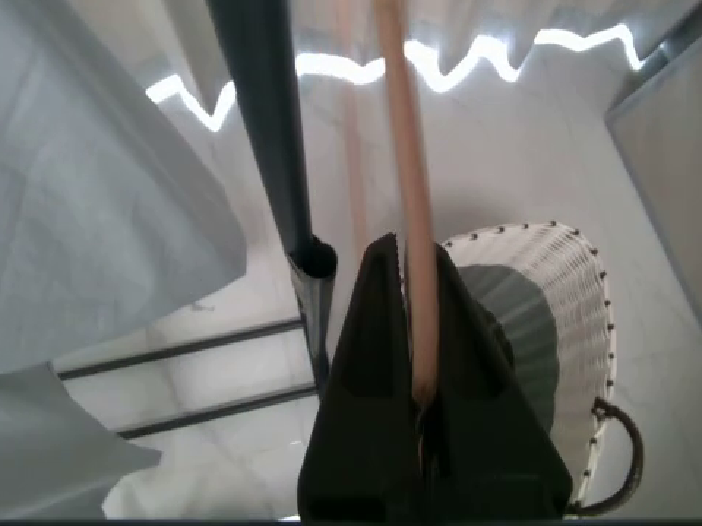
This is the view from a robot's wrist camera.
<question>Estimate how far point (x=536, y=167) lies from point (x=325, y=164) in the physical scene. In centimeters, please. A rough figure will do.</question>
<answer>52 cm.</answer>
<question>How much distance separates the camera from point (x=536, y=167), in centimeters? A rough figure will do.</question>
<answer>116 cm.</answer>
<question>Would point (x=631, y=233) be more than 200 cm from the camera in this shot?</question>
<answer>No.</answer>
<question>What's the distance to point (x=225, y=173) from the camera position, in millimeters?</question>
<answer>1097 mm.</answer>
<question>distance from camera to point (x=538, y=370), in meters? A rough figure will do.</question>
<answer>0.78 m.</answer>
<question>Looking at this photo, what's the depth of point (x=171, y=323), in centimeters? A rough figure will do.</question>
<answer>99 cm.</answer>
